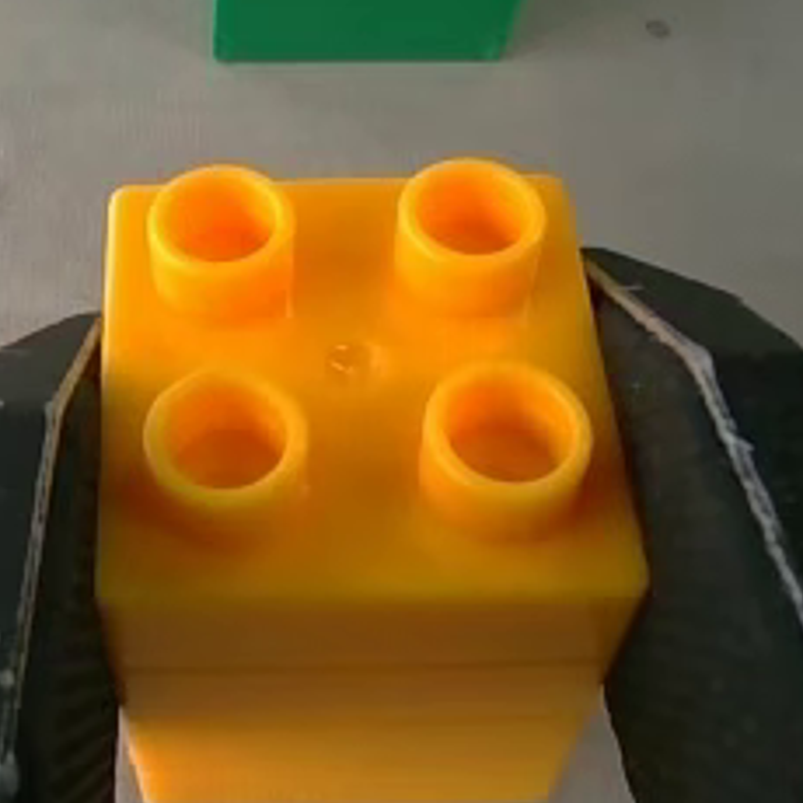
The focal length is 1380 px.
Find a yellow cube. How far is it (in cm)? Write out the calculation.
Location: (361, 490)
Edge pixels: (102, 485), (626, 485)
Apparent size = 626 - 102 = 524 px
Real size: about 3.1 cm
Distance from the camera = focal length * real size / apparent size = 1380 * 3.1 / 524 = 8.2 cm
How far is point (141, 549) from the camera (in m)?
0.078
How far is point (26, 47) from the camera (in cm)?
13.2
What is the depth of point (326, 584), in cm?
7.8
